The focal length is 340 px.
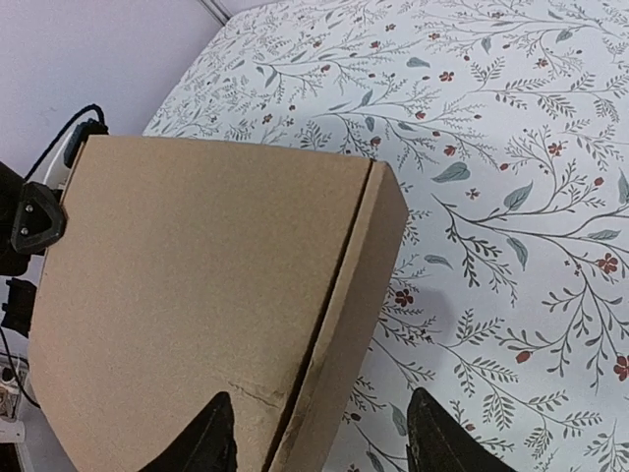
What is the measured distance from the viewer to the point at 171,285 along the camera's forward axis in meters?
0.139

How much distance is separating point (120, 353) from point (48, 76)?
679mm

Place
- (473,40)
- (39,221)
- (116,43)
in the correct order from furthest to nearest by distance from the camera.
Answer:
(116,43), (473,40), (39,221)

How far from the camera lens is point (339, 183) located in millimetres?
120

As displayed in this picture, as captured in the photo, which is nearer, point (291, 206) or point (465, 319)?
point (291, 206)

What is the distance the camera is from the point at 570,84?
0.777 ft

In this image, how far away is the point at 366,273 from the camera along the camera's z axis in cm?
11.9

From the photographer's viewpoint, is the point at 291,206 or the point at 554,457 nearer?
the point at 291,206

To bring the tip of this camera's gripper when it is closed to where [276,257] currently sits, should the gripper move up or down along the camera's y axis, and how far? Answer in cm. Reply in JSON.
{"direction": "up", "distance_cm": 4.4}

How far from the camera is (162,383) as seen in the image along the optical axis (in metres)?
0.128

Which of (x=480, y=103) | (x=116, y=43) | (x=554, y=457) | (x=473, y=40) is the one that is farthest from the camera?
(x=116, y=43)

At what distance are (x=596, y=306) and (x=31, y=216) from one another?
458 millimetres

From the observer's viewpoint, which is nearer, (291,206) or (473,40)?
(291,206)

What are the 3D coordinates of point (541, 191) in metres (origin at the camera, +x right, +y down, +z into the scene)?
(0.179, -0.034, 0.224)

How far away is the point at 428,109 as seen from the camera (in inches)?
12.09

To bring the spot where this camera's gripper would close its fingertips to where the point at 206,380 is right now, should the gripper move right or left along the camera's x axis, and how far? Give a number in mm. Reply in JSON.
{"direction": "left", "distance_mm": 44}

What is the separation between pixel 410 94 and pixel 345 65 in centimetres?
11.9

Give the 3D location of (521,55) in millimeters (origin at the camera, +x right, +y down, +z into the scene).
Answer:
(218, -189, 275)

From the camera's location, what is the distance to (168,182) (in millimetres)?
159

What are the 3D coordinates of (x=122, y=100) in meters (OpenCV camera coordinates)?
(-0.436, -0.301, 0.629)

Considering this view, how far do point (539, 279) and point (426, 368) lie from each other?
4.11 inches

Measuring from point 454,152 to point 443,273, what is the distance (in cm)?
11.1

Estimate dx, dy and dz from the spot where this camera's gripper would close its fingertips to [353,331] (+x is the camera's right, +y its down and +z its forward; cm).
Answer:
(1.3, -1.6, 2.8)

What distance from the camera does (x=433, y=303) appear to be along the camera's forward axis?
23.7cm

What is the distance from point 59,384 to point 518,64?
0.489 m

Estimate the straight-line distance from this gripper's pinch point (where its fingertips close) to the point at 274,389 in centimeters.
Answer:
2.1

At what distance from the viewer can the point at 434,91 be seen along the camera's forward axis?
0.311m
